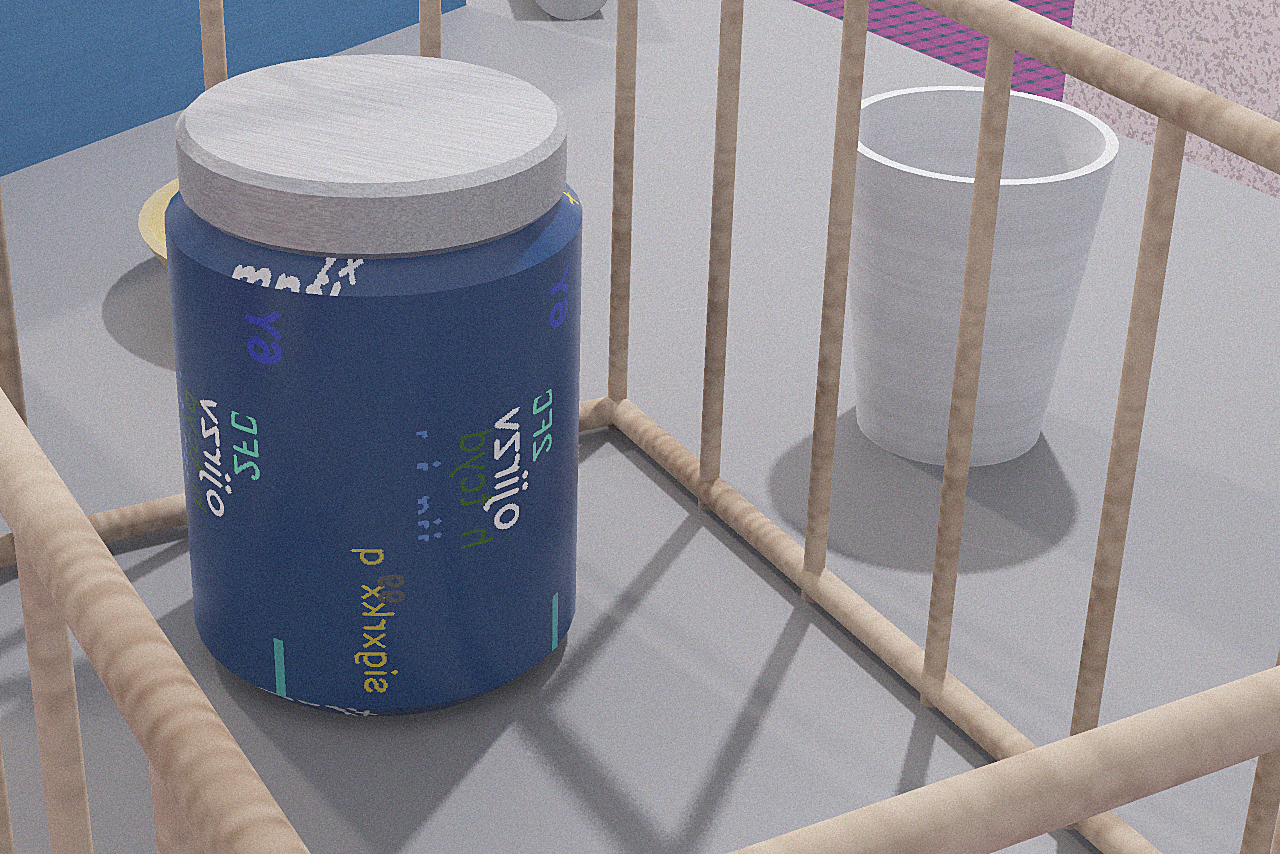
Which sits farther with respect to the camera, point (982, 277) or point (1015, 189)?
point (1015, 189)

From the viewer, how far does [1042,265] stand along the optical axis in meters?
0.53

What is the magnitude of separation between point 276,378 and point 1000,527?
19.5 centimetres

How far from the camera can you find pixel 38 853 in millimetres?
418

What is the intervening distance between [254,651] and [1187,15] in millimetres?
2138

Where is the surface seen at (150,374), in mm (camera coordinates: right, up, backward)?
(-129, 14, -593)

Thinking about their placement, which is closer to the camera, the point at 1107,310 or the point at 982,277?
the point at 982,277

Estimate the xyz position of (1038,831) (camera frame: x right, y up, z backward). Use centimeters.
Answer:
(3.5, -3.6, -19.8)

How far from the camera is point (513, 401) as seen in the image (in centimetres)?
43.2

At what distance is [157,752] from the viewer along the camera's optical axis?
0.20 meters

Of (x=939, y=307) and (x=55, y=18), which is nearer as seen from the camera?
(x=939, y=307)

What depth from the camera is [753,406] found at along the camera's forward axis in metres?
0.59

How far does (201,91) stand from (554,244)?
1.244ft

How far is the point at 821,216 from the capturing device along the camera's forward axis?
27.64 inches

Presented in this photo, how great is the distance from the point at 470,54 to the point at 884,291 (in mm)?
330

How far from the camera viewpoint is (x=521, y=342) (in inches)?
16.86

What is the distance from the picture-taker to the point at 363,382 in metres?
0.42

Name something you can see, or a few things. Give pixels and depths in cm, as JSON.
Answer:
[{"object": "cup", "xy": [930, 261], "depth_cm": 53.0}]
